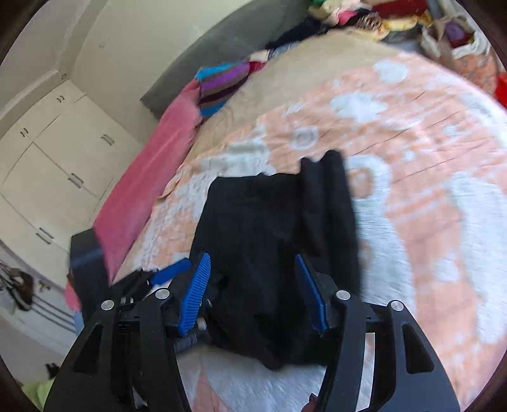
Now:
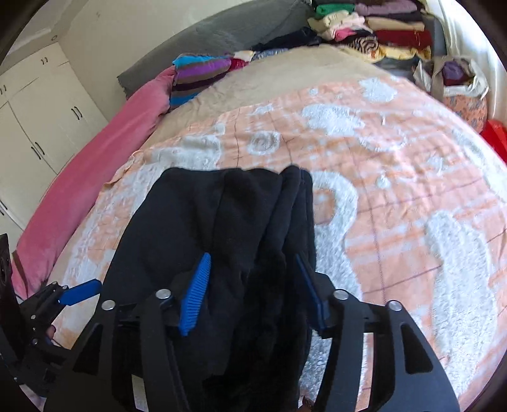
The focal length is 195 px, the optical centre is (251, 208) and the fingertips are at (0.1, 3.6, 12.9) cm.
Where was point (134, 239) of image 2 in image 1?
[202, 241]
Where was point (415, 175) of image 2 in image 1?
[434, 145]
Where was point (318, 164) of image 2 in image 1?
[353, 149]
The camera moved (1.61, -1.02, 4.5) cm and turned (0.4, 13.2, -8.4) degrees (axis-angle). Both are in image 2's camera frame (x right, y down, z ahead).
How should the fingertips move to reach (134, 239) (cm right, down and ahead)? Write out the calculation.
In image 1: (202, 241)
Lens distortion: too large to triangulate
Depth by eye ≈ 16.7 cm
Right of the camera ≈ -11.7 cm
Down from the camera ≈ 3.1 cm
From the fingertips = (right, down, depth) - fingertips = (-11.7, 3.1, 16.7) - (0.1, 3.6, 12.9) = (-11.8, -0.5, 3.8) cm
Between the fingers? no
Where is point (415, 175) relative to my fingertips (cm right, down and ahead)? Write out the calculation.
In image 1: (434, 145)
Lens distortion: too large to triangulate
Depth by eye ≈ 15.6 cm
Right of the camera ≈ 18.2 cm
Down from the camera ≈ -3.6 cm
From the fingertips = (right, down, depth) - fingertips = (18.2, -3.6, 15.6) - (0.1, 3.6, 12.9) = (18.1, -7.2, 2.7) cm
Between the fingers? no
